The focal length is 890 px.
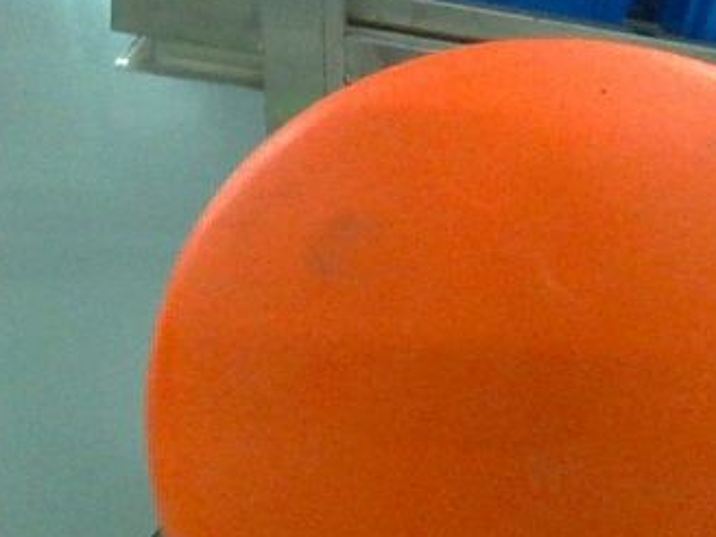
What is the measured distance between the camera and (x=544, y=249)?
2.59 inches

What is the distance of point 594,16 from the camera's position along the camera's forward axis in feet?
2.633

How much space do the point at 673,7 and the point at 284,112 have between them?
38.2 centimetres

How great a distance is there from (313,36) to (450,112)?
628 mm

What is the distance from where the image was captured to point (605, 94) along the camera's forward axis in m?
0.074

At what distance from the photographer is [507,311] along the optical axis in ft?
0.211

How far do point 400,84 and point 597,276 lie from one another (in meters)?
0.025

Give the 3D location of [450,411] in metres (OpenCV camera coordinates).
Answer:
(0.007, 0.010, 0.063)

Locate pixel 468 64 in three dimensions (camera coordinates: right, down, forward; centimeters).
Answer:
(1.0, -1.8, 7.8)

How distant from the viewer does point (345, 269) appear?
0.220 feet

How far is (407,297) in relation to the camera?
0.216 feet

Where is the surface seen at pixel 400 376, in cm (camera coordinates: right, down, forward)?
(0.3, 0.8, 6.4)

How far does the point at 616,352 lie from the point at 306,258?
0.079 ft

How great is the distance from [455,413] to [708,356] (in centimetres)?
1.9

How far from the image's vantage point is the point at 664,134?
7.1 cm

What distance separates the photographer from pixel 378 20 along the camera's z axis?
726 millimetres

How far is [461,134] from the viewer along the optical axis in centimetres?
7.2
